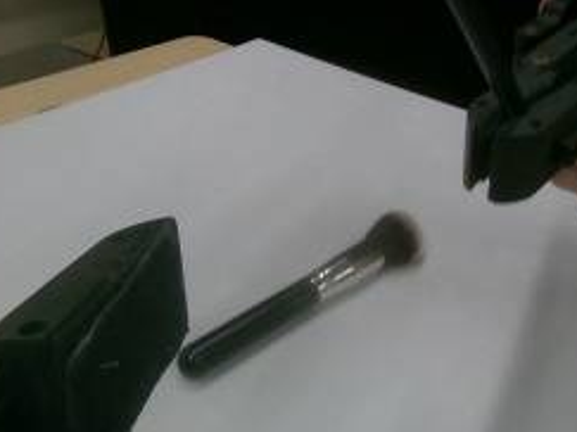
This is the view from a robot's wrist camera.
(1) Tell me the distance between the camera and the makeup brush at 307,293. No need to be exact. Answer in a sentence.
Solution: The makeup brush at 307,293 sits about 28 centimeters away.
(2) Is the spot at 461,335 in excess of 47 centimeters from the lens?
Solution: No.
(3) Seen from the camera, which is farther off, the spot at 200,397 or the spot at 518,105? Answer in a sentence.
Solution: The spot at 200,397 is further.
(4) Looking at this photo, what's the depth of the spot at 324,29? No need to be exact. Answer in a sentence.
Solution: Its depth is about 117 centimeters.
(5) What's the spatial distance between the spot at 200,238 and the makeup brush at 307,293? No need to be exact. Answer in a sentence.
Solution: I get 9 centimeters.
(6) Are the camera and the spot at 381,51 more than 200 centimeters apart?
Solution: No.
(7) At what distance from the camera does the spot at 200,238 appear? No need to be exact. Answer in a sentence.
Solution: It's 33 centimeters away.
